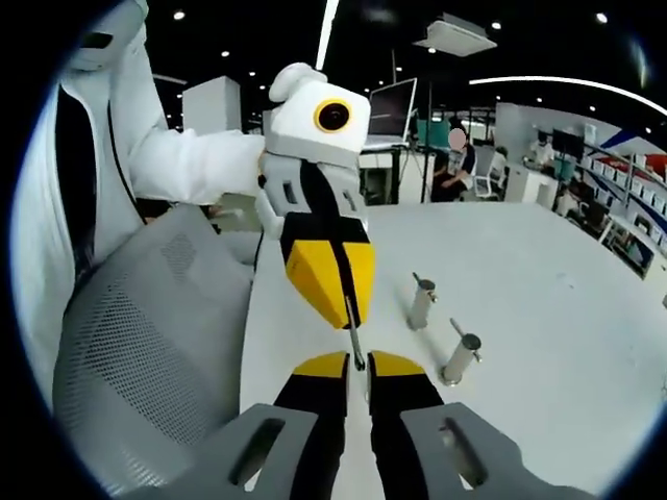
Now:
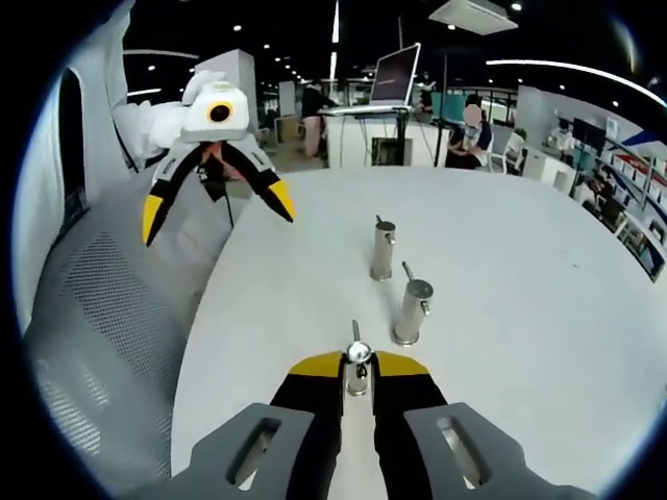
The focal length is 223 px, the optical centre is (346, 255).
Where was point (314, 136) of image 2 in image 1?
hidden
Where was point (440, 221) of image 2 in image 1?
[453, 263]
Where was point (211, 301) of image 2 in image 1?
[253, 364]
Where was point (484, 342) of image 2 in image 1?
[509, 369]
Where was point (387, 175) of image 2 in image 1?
[390, 218]
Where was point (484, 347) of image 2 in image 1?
[509, 374]
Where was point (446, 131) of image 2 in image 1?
[432, 158]
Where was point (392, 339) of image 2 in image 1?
[440, 379]
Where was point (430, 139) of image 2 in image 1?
[418, 167]
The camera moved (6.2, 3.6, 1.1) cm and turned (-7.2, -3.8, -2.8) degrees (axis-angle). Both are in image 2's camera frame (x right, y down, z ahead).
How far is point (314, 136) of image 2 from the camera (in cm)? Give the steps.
Match in image 1: hidden, so can't triangulate
Depth by eye: about 293.8 cm
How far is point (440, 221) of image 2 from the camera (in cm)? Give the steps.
Match in image 1: (453, 263)
Lens distortion: too large to triangulate
Depth by eye: about 34.7 cm
